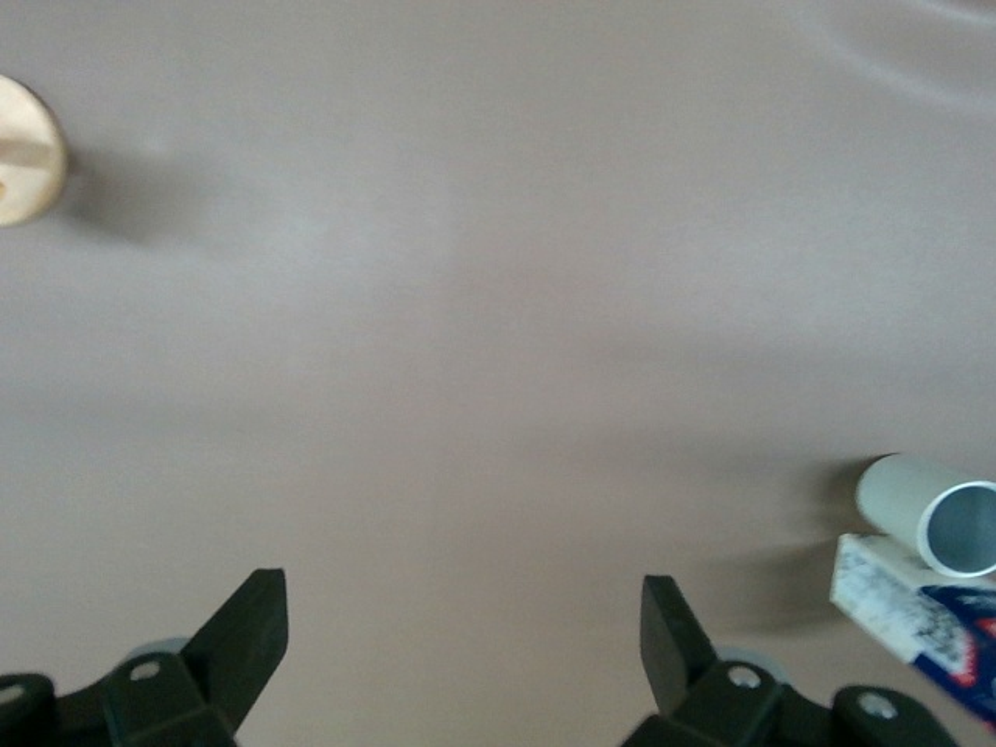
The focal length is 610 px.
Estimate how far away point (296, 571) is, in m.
0.595
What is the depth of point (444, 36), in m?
0.519
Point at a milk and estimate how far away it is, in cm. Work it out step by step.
Position in the image: (920, 617)
Edge pixels: (899, 657), (955, 582)
Size in the image = √((955 − 899)² + (657 − 582)²) = 94 px
Physical size ≈ 7.7 cm
Distance = focal length × physical size ÷ size in the image = 610 × 7.7 ÷ 94 = 50.0 cm
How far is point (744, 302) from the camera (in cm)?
55.4
